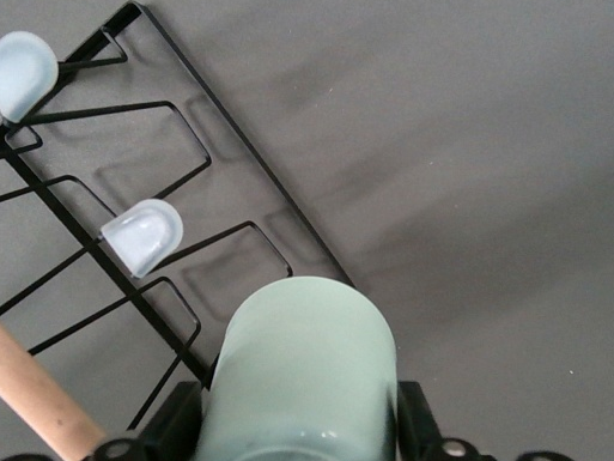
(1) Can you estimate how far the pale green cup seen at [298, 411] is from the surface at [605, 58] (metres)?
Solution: Straight line: 0.27 metres.
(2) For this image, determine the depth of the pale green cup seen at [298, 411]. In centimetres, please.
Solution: About 12 centimetres from the camera.
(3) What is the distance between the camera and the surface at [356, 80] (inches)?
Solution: About 11 inches from the camera.
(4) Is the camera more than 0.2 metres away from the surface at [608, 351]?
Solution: yes
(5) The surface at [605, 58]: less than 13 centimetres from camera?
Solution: no
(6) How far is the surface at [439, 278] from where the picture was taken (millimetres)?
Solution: About 309 millimetres from the camera.
